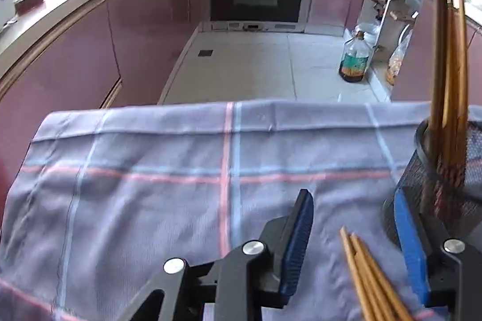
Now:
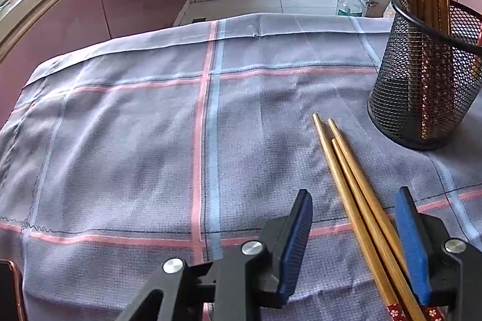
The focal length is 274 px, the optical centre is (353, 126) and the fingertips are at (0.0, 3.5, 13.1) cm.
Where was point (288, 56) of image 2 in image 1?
[304, 156]
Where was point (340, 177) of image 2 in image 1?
[358, 292]
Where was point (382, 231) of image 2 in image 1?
out of view
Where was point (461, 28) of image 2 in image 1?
[477, 147]
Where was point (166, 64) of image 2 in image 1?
[183, 155]
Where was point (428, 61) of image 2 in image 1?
[441, 208]
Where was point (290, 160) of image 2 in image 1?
[312, 276]
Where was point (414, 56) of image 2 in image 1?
[428, 192]
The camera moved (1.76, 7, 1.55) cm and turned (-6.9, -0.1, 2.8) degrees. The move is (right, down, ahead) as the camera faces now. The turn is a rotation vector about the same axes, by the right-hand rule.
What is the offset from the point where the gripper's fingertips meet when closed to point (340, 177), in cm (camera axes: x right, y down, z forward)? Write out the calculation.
In image 1: (358, 292)
Lens distortion: too large to triangulate
Depth ≈ 17.9 cm
Right of the camera = (x - centre x) × depth / focal length = (340 - 353) × 17.9 / 274 = -0.8 cm
Down from the camera = (y - centre y) × depth / focal length = (177 - 126) × 17.9 / 274 = 3.3 cm
From the fingertips = (right, down, depth) - fingertips = (-0.8, 3.3, 17.9) - (0.0, 3.5, 13.1) = (-0.8, -0.2, 4.8) cm
If I closed now, would that point be between the fingertips? no
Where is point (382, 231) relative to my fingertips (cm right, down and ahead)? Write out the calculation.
In image 1: out of view, so can't triangulate
Depth ≈ 16.0 cm
Right of the camera ≈ 1.8 cm
Down from the camera ≈ 6.5 cm
From the fingertips = (right, down, depth) - fingertips = (1.8, 6.5, 16.0) - (0.0, 3.5, 13.1) = (1.8, 3.0, 2.9) cm
If I closed now, would that point be between the fingertips? no
